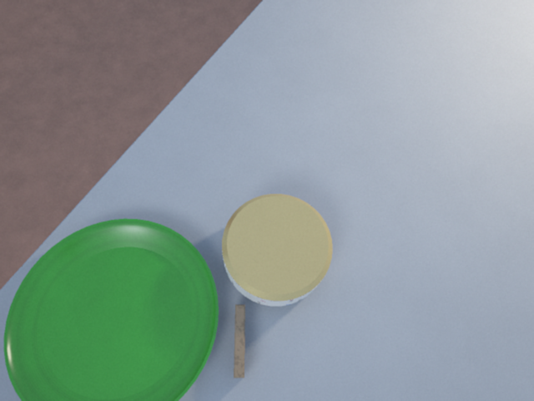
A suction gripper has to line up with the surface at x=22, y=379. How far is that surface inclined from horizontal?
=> 36 deg
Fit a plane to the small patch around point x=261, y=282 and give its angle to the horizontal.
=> 0 deg
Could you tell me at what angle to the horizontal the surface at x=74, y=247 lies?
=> 30 deg
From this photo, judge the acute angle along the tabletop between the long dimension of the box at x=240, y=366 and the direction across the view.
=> 89 deg
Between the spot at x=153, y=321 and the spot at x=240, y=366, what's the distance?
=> 0.08 metres
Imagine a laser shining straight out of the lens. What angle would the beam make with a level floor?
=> 66 deg
